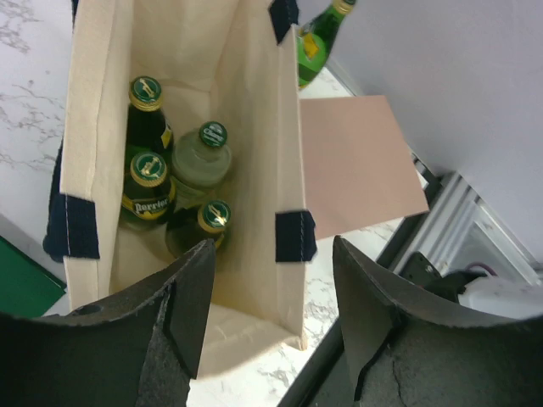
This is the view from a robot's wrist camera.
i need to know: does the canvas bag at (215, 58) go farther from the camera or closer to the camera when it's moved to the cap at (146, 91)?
closer

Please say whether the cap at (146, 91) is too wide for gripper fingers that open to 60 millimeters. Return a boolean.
false

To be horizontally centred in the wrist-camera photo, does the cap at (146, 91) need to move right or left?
right

